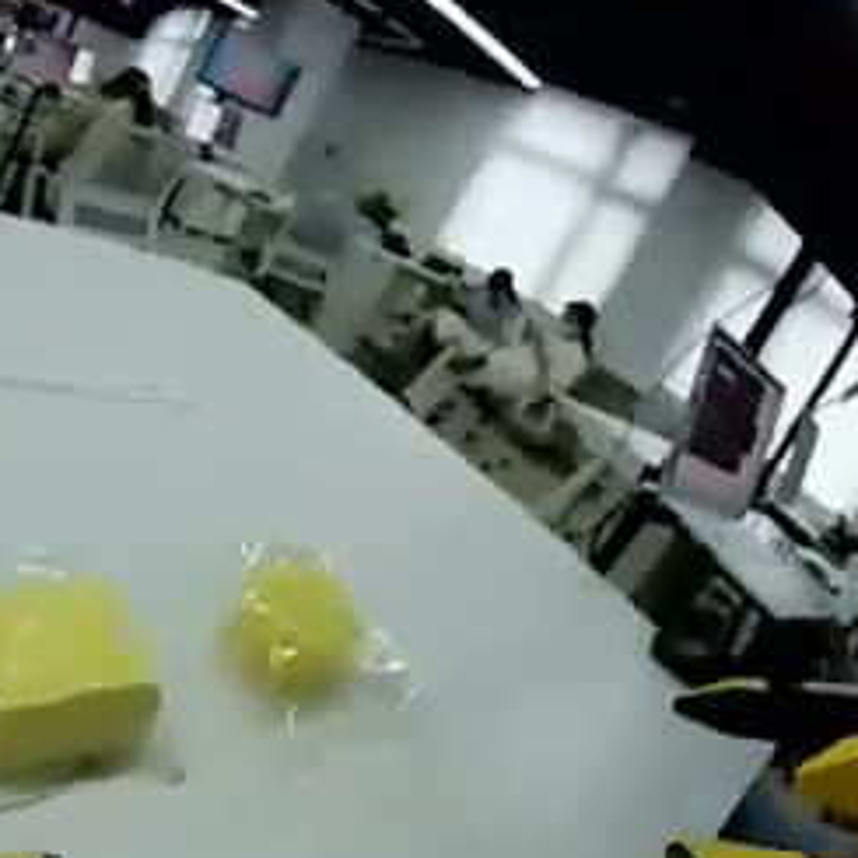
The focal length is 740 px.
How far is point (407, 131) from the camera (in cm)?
586.4
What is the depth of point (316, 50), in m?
5.876
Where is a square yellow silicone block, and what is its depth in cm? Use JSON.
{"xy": [43, 677], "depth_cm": 26.7}
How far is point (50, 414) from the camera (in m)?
0.540
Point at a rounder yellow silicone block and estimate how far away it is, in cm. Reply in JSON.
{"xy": [295, 618], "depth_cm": 40.6}
